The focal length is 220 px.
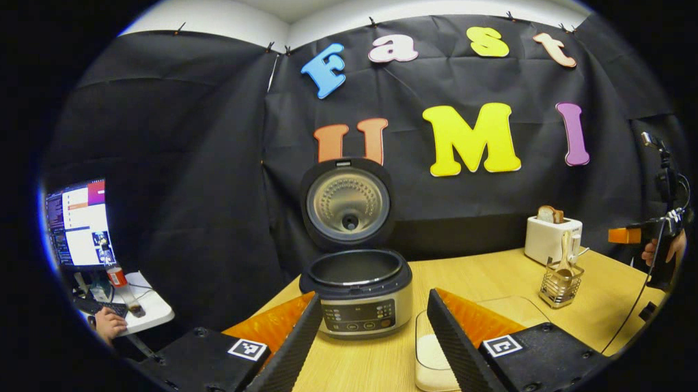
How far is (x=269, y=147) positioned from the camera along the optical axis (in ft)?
2.971

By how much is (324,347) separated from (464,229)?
23.89 inches

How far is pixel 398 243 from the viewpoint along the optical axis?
0.756 m

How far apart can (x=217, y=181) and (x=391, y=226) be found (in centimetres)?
70.3

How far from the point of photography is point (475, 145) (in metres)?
0.614

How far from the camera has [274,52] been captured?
0.959 meters

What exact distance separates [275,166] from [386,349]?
2.762 feet

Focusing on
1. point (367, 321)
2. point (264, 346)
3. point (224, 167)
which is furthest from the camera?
point (224, 167)

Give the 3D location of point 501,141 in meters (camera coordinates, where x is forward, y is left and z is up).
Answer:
(0.566, -0.496, 0.214)

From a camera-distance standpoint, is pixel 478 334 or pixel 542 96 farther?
pixel 542 96

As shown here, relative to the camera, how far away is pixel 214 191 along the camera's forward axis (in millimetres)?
748

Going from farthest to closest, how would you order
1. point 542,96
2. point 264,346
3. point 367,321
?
point 542,96 > point 367,321 > point 264,346

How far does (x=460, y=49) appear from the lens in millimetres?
588

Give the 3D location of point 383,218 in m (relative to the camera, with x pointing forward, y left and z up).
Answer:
(0.495, -0.079, -0.059)

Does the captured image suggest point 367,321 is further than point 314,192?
No

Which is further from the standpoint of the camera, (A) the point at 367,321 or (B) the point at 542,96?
(B) the point at 542,96

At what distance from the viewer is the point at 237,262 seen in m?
0.777

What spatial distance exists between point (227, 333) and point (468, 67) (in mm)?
961

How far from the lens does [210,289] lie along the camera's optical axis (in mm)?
669

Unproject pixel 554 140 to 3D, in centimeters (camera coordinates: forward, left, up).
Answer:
(45.7, -68.2, 23.1)

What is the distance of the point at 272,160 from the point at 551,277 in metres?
1.045

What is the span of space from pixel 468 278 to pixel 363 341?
0.368 m

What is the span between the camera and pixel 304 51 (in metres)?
0.917
